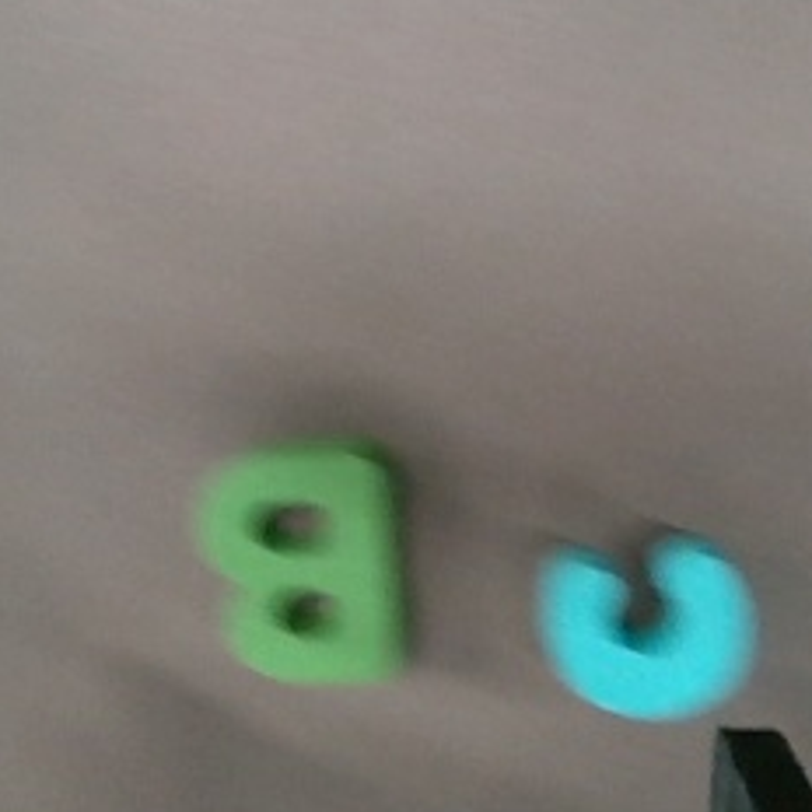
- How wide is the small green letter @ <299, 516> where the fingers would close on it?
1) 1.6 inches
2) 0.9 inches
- 2
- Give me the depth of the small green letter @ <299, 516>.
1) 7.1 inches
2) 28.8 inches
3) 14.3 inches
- 1
